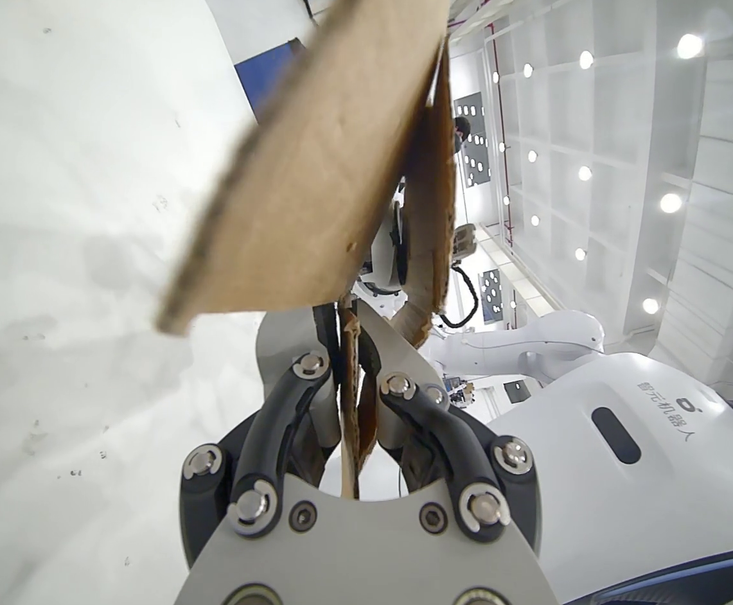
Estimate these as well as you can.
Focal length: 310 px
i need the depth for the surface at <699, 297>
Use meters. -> ~4.26 m
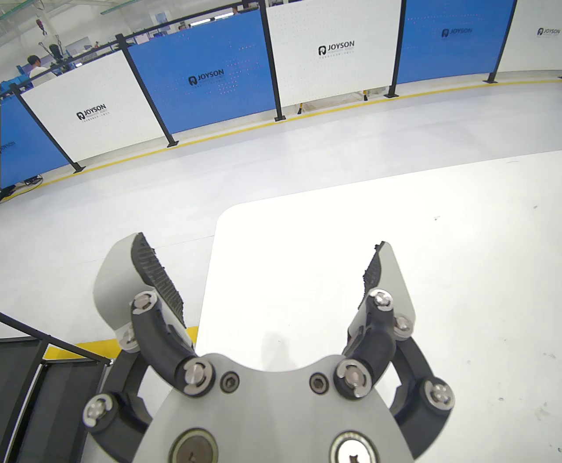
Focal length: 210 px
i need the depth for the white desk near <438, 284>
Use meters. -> ~0.27 m
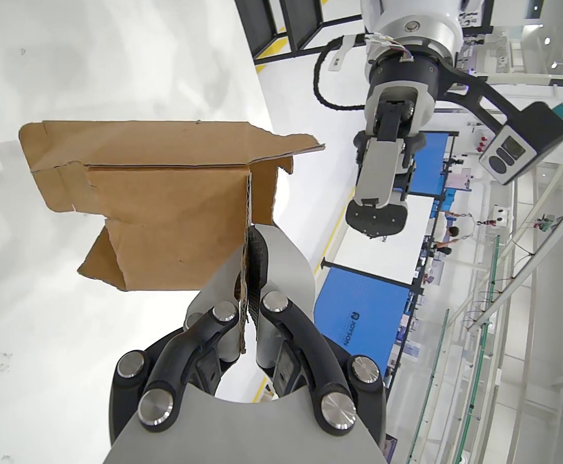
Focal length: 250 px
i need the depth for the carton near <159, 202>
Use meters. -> ~0.11 m
